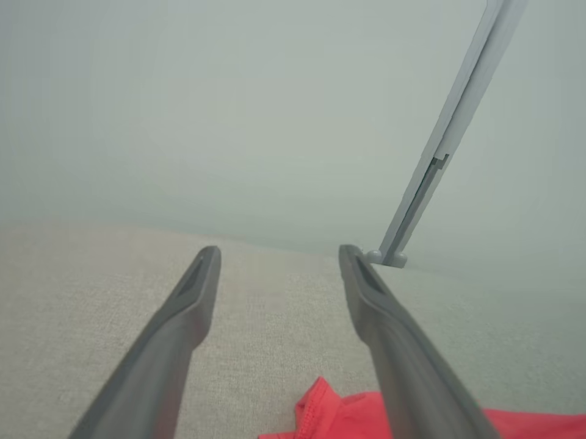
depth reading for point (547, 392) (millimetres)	285
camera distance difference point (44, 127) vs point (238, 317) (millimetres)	265
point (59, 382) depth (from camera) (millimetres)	193
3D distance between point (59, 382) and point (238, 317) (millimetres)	144
